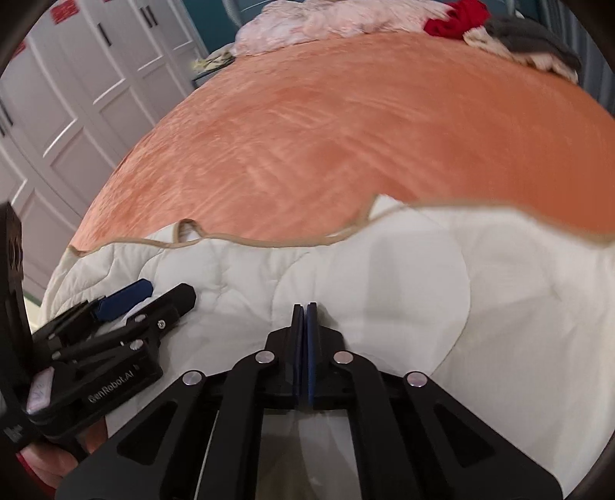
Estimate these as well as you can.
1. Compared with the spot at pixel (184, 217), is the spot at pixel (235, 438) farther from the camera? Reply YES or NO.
NO
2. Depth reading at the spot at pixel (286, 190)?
The z-distance from the camera to the spot at pixel (286, 190) is 21.2 centimeters.
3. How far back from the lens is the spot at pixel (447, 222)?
The spot at pixel (447, 222) lies at roughly 12.3 centimeters from the camera.
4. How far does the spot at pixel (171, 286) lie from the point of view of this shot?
The spot at pixel (171, 286) has a depth from the camera of 15.8 centimeters.
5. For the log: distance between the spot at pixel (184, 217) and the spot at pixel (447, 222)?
The vector from the spot at pixel (184, 217) to the spot at pixel (447, 222) has a length of 25.3 centimeters.
